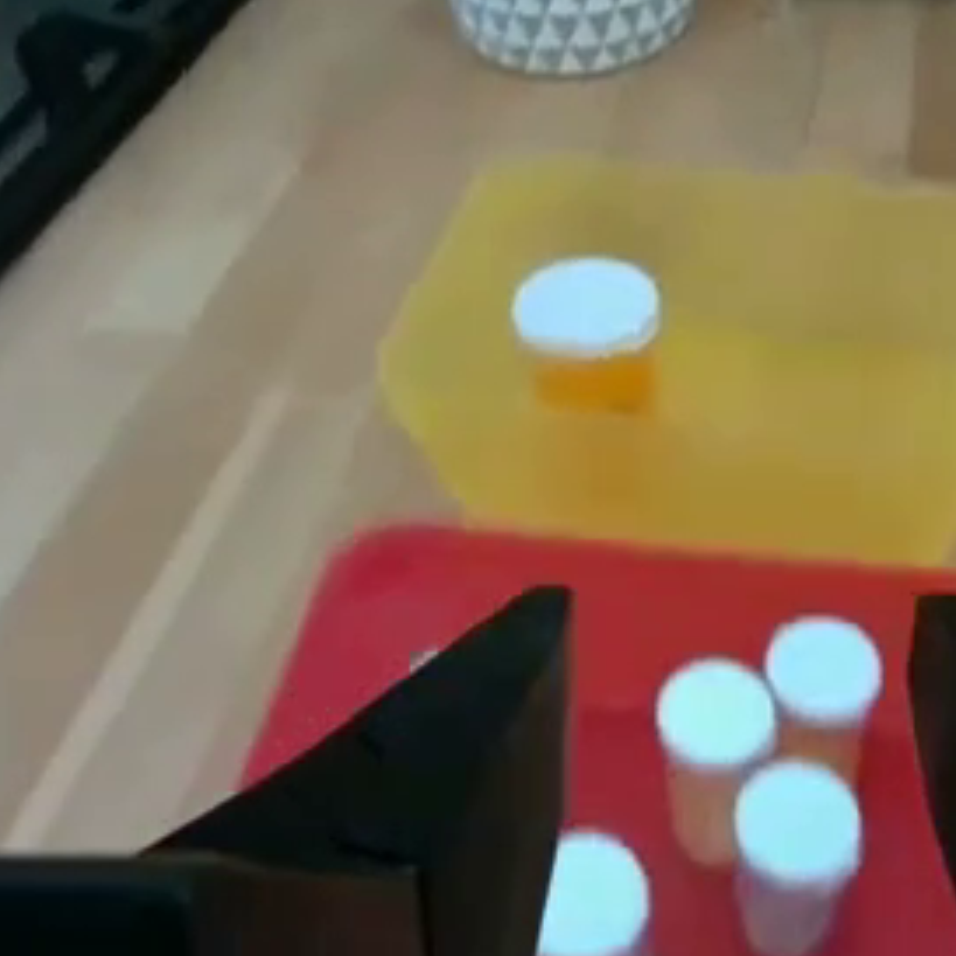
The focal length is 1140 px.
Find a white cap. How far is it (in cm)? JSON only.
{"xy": [583, 313], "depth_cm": 34.8}
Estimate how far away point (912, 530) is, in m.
0.330
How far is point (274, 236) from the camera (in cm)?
50.1
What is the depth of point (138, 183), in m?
0.536
